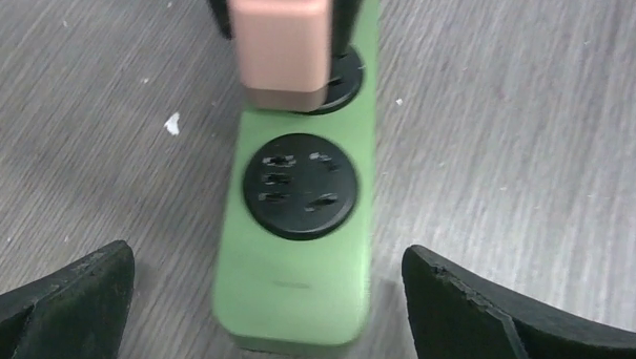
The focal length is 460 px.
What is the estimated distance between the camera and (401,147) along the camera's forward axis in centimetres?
18.9

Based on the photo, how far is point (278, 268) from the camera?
0.130 meters

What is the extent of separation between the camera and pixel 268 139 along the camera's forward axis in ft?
0.483

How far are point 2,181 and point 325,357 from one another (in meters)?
0.147

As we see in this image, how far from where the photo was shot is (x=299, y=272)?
0.426ft

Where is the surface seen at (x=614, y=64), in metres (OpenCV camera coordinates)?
(0.128, -0.050, 0.211)

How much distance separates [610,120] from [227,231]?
16.5cm

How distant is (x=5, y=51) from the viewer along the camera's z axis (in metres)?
0.202

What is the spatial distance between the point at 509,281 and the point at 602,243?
39mm

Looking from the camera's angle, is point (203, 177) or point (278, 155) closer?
point (278, 155)

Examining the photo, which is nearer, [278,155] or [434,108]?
[278,155]

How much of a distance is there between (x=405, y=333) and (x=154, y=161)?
0.385ft

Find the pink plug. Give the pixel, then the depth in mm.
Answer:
(282,35), 119 mm

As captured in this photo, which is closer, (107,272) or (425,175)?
(107,272)

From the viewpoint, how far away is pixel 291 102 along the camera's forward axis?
0.143 meters

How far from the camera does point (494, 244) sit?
0.569ft

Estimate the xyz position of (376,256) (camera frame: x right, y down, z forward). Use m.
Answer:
(0.021, 0.029, 0.169)

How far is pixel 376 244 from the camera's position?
0.562 feet
